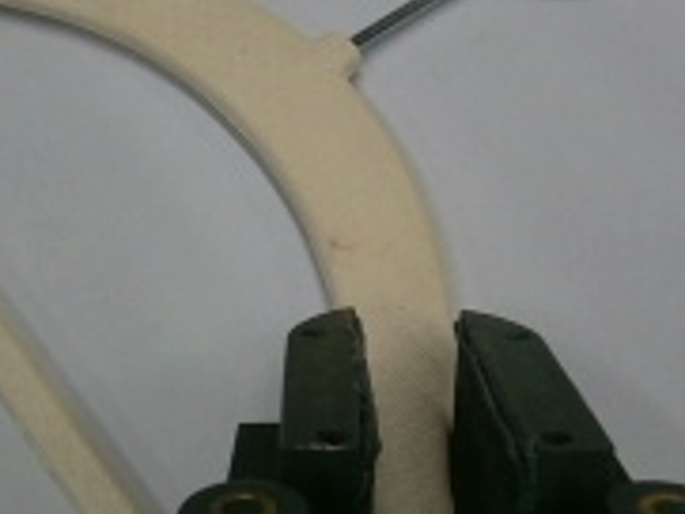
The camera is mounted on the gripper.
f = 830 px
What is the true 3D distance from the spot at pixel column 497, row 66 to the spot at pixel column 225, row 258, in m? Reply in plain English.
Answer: The distance from the spot at pixel column 497, row 66 to the spot at pixel column 225, row 258 is 0.057m.
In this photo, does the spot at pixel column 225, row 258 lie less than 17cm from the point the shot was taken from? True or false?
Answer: True.
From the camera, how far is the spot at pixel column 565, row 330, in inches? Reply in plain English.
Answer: From the lens, the spot at pixel column 565, row 330 is about 4.6in away.
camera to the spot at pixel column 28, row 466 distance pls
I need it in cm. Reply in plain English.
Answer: The camera is separated from the spot at pixel column 28, row 466 by 10.9cm.
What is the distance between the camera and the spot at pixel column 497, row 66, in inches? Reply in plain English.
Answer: The camera sees the spot at pixel column 497, row 66 at a depth of 5.5in.
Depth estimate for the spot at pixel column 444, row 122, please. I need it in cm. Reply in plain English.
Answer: The spot at pixel column 444, row 122 is at a depth of 13.5cm.
